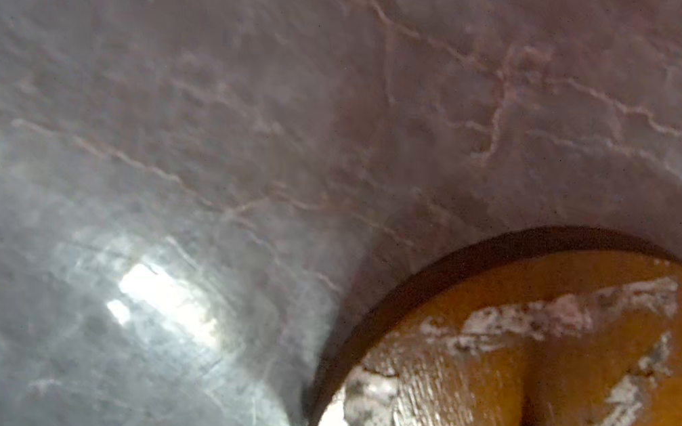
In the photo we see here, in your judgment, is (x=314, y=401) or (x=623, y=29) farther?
(x=314, y=401)

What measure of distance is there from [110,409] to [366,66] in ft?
0.28

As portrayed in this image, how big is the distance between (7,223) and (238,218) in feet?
0.13

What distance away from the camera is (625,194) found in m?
0.09

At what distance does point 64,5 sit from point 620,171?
102 millimetres

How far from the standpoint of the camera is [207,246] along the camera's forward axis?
93mm

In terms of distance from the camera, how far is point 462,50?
79 millimetres

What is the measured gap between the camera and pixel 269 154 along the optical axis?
86 mm

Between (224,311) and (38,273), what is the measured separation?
0.111ft

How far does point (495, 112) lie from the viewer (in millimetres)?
82

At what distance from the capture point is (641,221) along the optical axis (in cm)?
8.8

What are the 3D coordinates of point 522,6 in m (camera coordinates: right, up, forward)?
(0.032, 0.034, 0.076)

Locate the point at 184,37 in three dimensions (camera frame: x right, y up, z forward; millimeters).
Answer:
(-25, 27, 81)

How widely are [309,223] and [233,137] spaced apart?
0.066ft

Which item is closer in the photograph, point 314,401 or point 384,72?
point 384,72

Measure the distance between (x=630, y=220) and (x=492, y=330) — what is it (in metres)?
0.04

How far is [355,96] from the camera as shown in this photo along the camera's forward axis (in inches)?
3.24

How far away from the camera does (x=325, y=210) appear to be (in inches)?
3.53

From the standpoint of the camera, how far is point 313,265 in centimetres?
9.3

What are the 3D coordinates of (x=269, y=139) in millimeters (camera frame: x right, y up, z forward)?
(-12, 12, 86)

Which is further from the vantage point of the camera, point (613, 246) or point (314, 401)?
point (314, 401)
